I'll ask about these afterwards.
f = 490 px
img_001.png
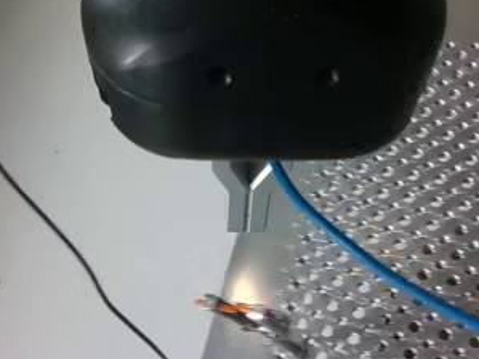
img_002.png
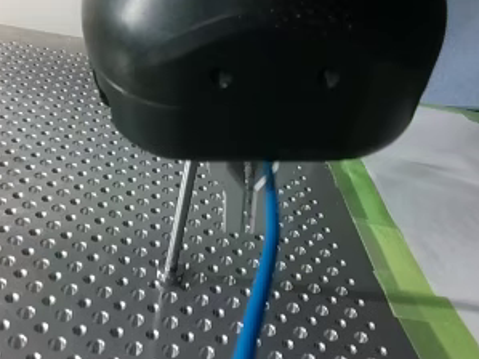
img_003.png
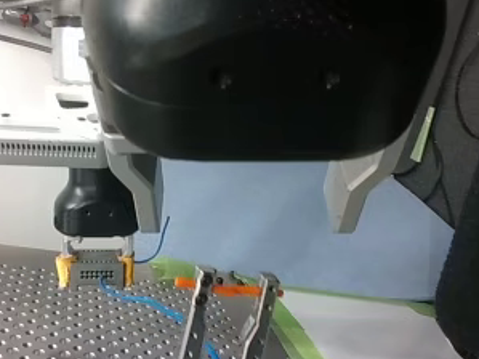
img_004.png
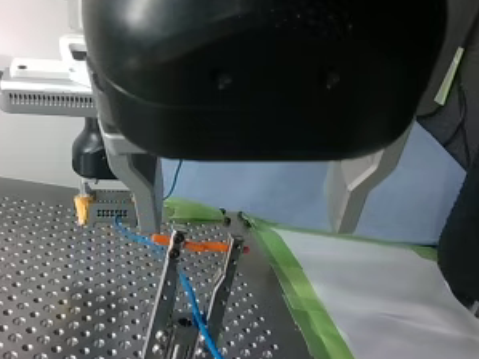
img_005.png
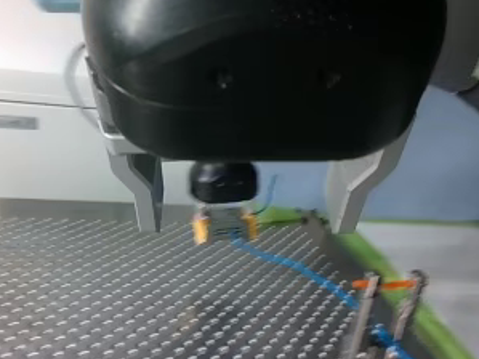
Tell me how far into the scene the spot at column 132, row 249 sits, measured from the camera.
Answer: 56.4 centimeters.
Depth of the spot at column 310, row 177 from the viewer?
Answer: 87.6 centimeters.
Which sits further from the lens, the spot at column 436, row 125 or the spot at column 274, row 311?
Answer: The spot at column 436, row 125.
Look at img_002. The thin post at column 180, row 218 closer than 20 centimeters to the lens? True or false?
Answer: False.
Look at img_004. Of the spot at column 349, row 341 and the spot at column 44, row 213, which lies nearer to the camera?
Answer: The spot at column 349, row 341.
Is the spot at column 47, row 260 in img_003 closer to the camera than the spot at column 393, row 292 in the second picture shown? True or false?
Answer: False.
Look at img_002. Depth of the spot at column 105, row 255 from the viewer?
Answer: 31.5 centimeters.
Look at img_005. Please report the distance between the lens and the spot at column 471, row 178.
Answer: 94.7 centimeters.
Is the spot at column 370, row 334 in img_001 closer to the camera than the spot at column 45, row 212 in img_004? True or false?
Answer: True.
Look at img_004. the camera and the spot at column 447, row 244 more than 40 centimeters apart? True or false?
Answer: True.
